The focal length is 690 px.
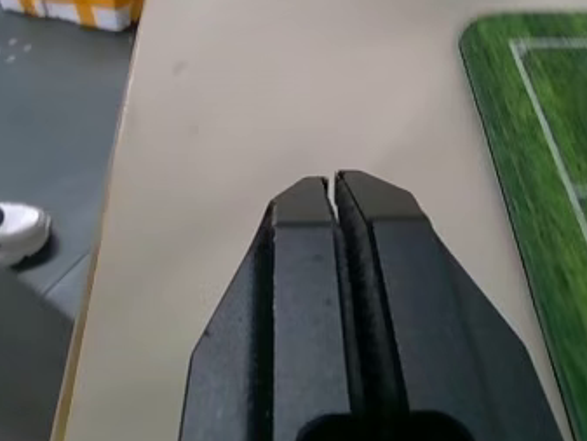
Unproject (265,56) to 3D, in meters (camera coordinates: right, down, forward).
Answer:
(-0.006, -0.038, 0.158)

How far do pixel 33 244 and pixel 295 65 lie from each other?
89.4 centimetres

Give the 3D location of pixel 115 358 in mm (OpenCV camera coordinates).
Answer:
(-28, 21, 112)

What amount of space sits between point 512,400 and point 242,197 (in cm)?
7.8

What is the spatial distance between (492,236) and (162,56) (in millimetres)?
84

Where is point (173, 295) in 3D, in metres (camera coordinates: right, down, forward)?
(-0.020, 0.012, 0.119)

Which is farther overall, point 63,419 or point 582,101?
point 582,101

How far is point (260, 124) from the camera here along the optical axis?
14.4 cm

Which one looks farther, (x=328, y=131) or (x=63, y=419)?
(x=328, y=131)

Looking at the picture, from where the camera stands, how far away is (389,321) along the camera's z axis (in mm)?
67

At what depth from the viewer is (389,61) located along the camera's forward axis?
156 millimetres

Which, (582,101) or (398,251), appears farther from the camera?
(582,101)

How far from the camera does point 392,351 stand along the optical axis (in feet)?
0.212

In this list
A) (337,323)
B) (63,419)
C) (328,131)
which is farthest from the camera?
(328,131)

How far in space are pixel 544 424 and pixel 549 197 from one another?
0.078 metres

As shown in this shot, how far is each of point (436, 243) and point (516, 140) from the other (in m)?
0.074

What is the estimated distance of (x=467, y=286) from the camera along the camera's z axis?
7.2cm

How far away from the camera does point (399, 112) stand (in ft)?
0.478

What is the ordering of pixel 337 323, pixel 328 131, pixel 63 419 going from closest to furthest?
1. pixel 337 323
2. pixel 63 419
3. pixel 328 131

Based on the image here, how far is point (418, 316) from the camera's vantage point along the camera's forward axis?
0.067m

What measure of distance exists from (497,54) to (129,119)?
85mm

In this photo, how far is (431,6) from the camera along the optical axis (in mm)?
170

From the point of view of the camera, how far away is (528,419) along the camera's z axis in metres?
0.062
